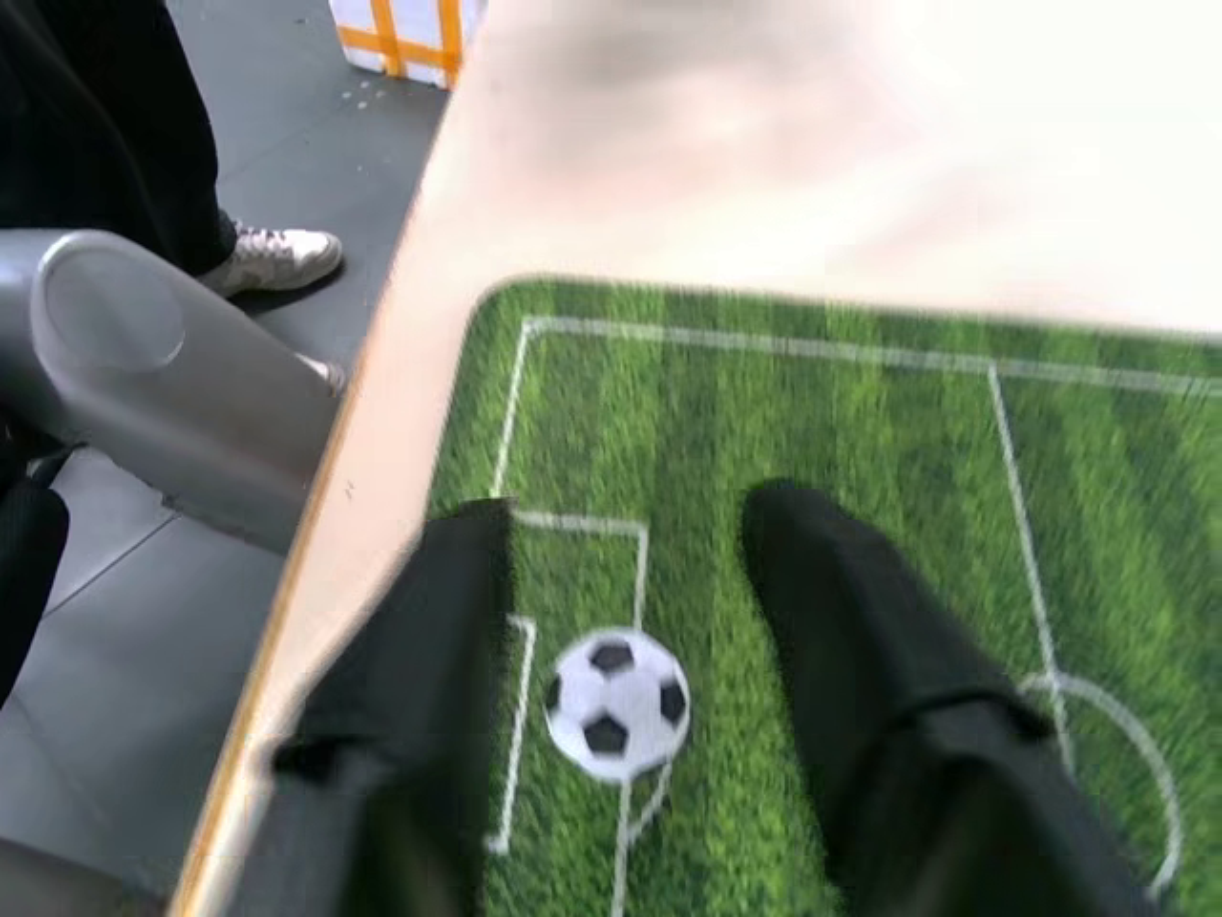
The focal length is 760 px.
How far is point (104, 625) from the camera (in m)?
0.81
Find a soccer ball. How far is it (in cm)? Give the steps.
Pixel: (617, 698)
Endpoints: (584, 638), (649, 768)
Apparent span = sqrt((649 - 584)^2 + (768 - 638)^2) = 145 px
Actual span ≈ 2.4 cm
Depth = focal length * actual span / apparent span = 760 * 2.4 / 145 = 12.6 cm
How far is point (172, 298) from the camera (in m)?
0.35
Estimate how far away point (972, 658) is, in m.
0.06
